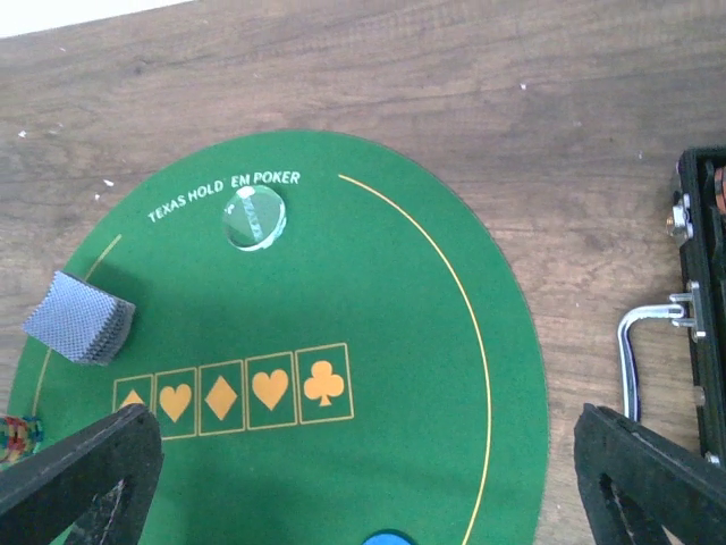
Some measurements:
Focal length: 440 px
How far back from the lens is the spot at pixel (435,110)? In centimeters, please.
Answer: In this image, the depth of the spot at pixel (435,110) is roughly 37.4 centimeters.
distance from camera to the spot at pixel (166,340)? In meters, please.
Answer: The spot at pixel (166,340) sits 0.392 meters from the camera.
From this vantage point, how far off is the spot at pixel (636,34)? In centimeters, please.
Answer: In camera coordinates, the spot at pixel (636,34) has a depth of 33.6 centimeters.
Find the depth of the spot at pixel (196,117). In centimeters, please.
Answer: The spot at pixel (196,117) appears at a camera distance of 46.2 centimeters.
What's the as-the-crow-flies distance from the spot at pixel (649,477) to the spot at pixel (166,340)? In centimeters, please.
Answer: The distance separating the spot at pixel (649,477) and the spot at pixel (166,340) is roughly 39.0 centimeters.
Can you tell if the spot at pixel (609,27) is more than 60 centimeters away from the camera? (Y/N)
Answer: N
